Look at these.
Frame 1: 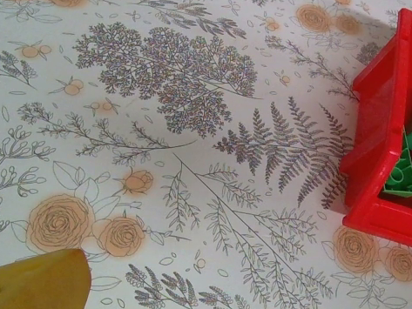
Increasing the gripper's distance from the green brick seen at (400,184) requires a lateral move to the left.
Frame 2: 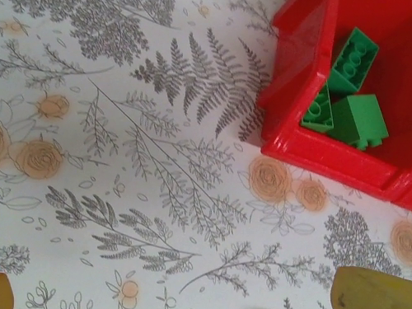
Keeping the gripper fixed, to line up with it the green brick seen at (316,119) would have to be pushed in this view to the left.
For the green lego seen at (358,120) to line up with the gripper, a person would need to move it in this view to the left.
